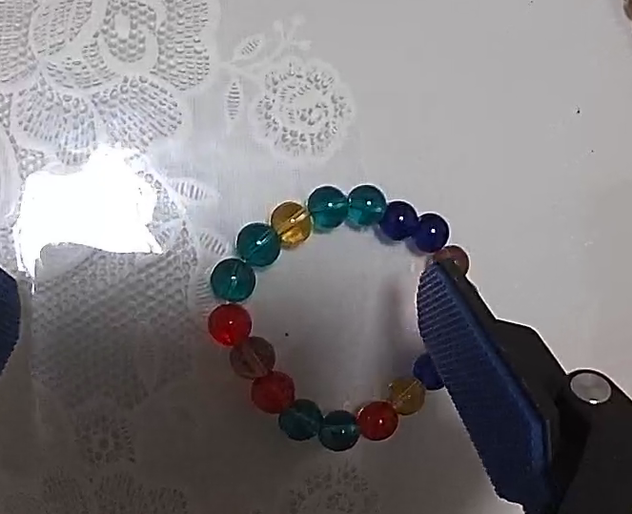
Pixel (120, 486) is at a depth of 12.5 cm.
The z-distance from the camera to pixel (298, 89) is 14.4 cm.
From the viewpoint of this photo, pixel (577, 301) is 16.5 cm away.
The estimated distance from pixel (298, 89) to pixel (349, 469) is 9.7 cm.
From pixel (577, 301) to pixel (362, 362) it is 7.1 cm.
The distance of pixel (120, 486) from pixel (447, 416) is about 8.2 cm.
